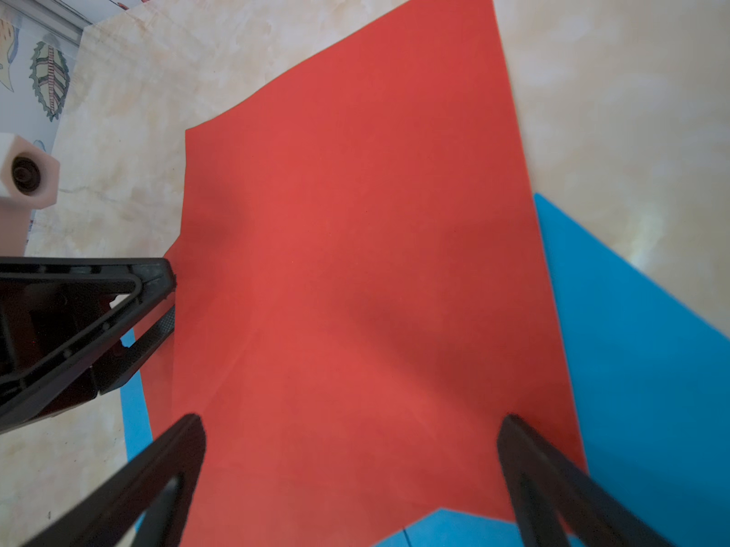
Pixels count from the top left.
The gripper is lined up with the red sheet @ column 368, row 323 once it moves 0.6 centimetres to the right and 1.2 centimetres up.
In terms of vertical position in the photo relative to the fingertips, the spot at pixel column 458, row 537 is further down.
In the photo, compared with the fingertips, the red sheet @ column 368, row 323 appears higher.
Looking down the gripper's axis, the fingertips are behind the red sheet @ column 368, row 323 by 3.9 centimetres.
